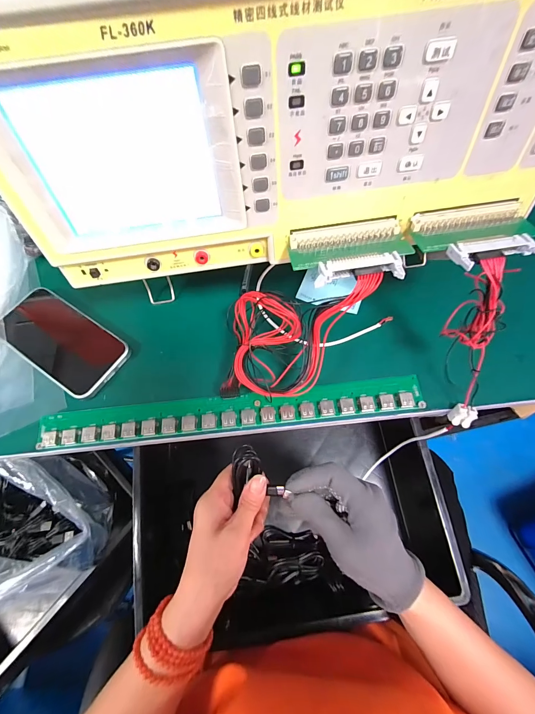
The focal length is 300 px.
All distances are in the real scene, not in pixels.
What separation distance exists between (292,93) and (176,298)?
251mm

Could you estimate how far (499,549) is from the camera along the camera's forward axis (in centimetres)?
97.6

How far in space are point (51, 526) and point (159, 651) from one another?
0.34m

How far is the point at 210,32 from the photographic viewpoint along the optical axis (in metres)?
0.17

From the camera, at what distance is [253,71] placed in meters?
0.18

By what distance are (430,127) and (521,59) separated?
0.06 m

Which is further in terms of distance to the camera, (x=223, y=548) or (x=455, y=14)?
(x=223, y=548)

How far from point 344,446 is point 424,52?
43.6 cm

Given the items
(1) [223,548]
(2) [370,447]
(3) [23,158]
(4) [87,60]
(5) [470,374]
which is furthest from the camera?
(2) [370,447]

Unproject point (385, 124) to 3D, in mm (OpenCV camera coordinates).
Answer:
(80, -157, 207)

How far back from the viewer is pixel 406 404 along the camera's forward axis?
0.998 feet

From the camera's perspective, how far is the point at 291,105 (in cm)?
19.3

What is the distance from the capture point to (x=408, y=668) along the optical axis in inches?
10.43

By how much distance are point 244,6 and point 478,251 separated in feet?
0.71

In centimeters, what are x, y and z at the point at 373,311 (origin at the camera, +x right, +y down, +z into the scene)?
(12.4, -5.4, 35.9)

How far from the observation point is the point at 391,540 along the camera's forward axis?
0.838 ft

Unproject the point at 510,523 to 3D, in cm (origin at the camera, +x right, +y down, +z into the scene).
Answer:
(77.5, 53.3, 96.6)

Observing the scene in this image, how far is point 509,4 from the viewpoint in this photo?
171 millimetres

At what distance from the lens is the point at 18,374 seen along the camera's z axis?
0.34 meters

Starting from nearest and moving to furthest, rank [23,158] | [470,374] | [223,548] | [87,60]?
1. [87,60]
2. [23,158]
3. [223,548]
4. [470,374]

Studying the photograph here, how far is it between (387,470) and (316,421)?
0.778 ft

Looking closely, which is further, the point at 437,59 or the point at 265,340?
the point at 265,340
